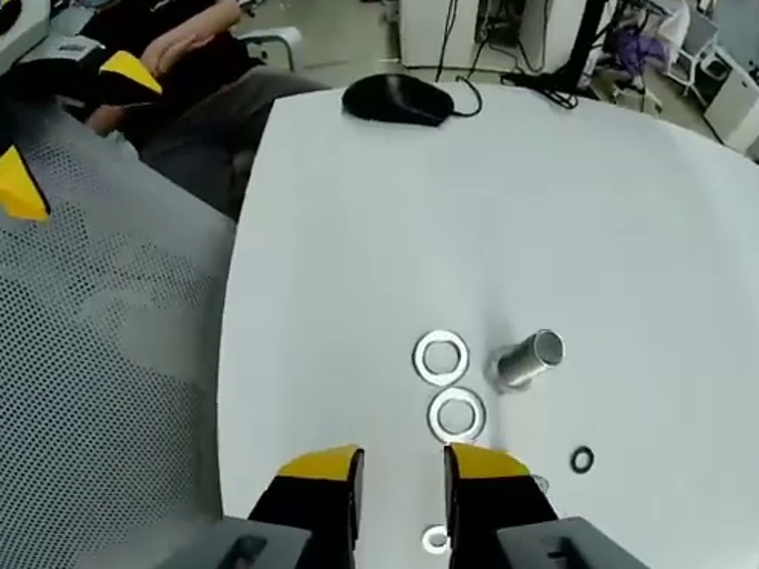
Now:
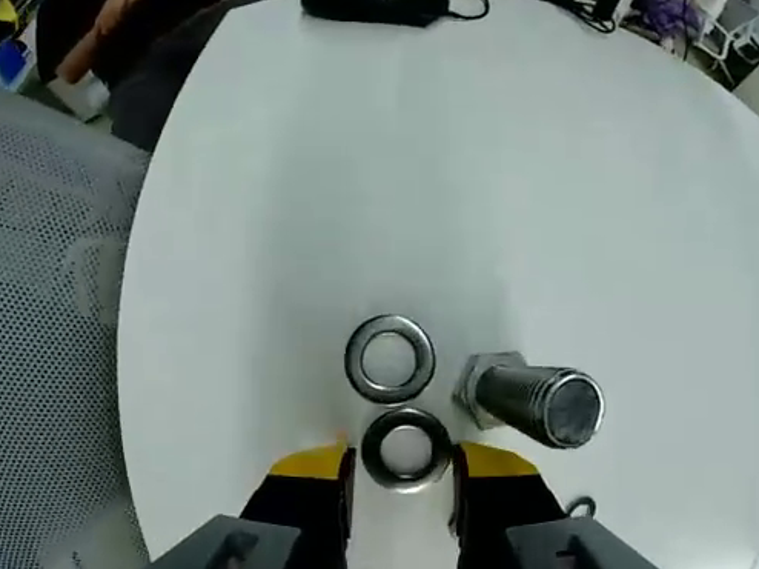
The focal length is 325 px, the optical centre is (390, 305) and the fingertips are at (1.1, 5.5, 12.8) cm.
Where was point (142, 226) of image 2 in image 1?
[240, 279]
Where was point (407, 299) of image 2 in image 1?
[446, 317]
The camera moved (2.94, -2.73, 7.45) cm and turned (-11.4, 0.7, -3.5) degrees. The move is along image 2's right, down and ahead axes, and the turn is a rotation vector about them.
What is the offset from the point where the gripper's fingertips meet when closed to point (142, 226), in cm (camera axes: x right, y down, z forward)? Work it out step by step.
Match in image 1: (240, 279)
Lens distortion: too large to triangulate
Depth by eye ~ 14.3 cm
Right of the camera ~ -14.4 cm
Down from the camera ~ -4.5 cm
From the fingertips = (right, down, depth) - fingertips = (-14.4, -4.5, 14.3) - (1.1, 5.5, 12.8) = (-15.5, -10.0, 1.5) cm
If I closed now, would that point be between the fingertips? no
